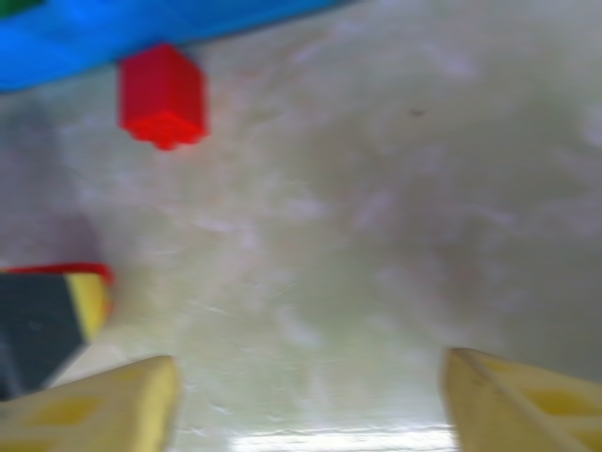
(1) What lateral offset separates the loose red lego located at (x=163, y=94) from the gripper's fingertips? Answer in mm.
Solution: Left by 70 millimeters
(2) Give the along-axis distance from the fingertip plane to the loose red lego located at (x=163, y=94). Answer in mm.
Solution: Approximately 119 millimeters
